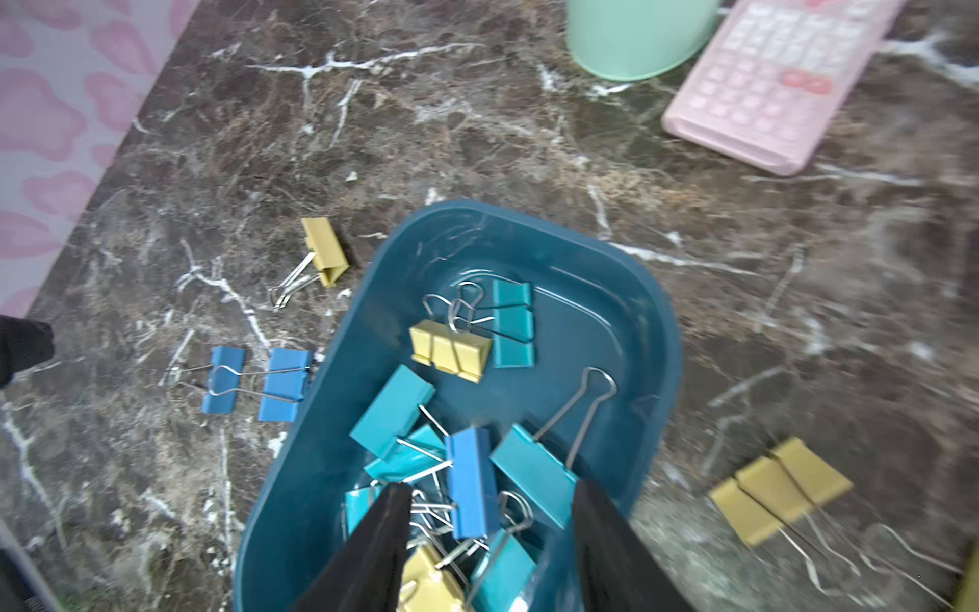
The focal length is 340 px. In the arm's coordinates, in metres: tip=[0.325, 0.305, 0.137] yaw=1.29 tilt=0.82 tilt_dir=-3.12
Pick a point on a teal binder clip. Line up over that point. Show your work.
Teal binder clip: pixel (389, 417)
Spot straight below the gripper: (545, 463)
Error right in the image ≈ -0.094 m
Error up in the image ≈ 0.022 m
Image right, in the arm's axes = (cos(yaw), sin(yaw)) = (cos(1.29), sin(1.29)) = (0.277, 0.961)
Image up, in the arm's axes = (-sin(yaw), cos(yaw)) = (-0.961, 0.277)
Move = error right × image right + error up × image up = -0.094 × (0.277, 0.961) + 0.022 × (-0.961, 0.277) = (-0.047, -0.084) m
Target = tip + move = (0.325, 0.305) + (-0.047, -0.084) = (0.278, 0.221) m
Length of the move = √((-0.047)² + (-0.084)²) = 0.096 m
Lined up before moving (within 0.02 m)? 0.096 ≥ 0.02, so no
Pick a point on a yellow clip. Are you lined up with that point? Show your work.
Yellow clip: pixel (759, 498)
Spot straight below the gripper: (545, 463)
Error right in the image ≈ 0.102 m
Error up in the image ≈ -0.011 m
Image right, in the arm's axes = (cos(yaw), sin(yaw)) = (cos(1.29), sin(1.29)) = (0.277, 0.961)
Image up, in the arm's axes = (-sin(yaw), cos(yaw)) = (-0.961, 0.277)
Move = error right × image right + error up × image up = 0.102 × (0.277, 0.961) + (-0.011) × (-0.961, 0.277) = (0.039, 0.095) m
Target = tip + move = (0.325, 0.305) + (0.039, 0.095) = (0.364, 0.400) m
Length of the move = √(0.039² + 0.095²) = 0.103 m
Lined up (within 0.02 m)? 0.103 ≥ 0.02, so no
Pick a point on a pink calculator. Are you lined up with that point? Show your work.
Pink calculator: pixel (770, 81)
Spot straight below the gripper: (545, 463)
Error right in the image ≈ 0.143 m
Error up in the image ≈ 0.203 m
Image right, in the arm's axes = (cos(yaw), sin(yaw)) = (cos(1.29), sin(1.29)) = (0.277, 0.961)
Image up, in the arm's axes = (-sin(yaw), cos(yaw)) = (-0.961, 0.277)
Move = error right × image right + error up × image up = 0.143 × (0.277, 0.961) + 0.203 × (-0.961, 0.277) = (-0.155, 0.194) m
Target = tip + move = (0.325, 0.305) + (-0.155, 0.194) = (0.170, 0.499) m
Length of the move = √((-0.155)² + 0.194²) = 0.248 m
Lined up (within 0.02 m)? 0.248 ≥ 0.02, so no
